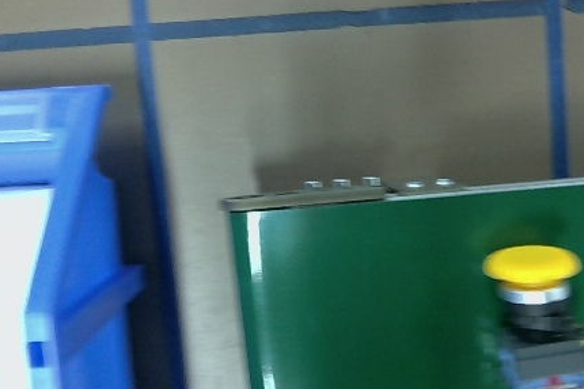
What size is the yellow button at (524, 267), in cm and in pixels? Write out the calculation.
Physical span ≈ 4.4 cm
Opposite edges: (484, 267), (580, 267)
Span in pixels = 580 - 484 = 96 px
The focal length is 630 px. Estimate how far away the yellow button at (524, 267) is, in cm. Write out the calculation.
Depth = focal length * physical span / span in pixels = 630 * 4.4 / 96 = 28.9 cm
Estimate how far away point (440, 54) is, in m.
0.366
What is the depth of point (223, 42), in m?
0.364
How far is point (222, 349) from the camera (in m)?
0.379
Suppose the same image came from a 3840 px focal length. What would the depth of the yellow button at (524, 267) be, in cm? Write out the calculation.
Depth = focal length * physical span / span in pixels = 3840 * 4.4 / 96 = 176.0 cm
